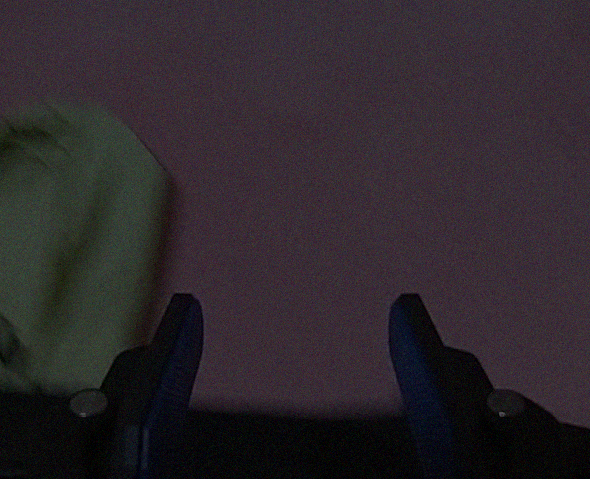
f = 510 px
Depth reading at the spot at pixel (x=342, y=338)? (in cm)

29.0

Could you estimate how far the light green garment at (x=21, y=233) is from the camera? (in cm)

31.4

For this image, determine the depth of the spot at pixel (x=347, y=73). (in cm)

44.1

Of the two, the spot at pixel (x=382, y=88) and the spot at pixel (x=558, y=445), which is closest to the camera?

spot at pixel (x=558, y=445)

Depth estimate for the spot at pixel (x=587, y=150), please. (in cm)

35.1

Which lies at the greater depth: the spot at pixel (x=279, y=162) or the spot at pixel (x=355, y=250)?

spot at pixel (x=279, y=162)

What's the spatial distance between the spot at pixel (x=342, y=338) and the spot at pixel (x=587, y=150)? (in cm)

24.7

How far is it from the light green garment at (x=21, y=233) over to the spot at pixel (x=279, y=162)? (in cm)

19.8

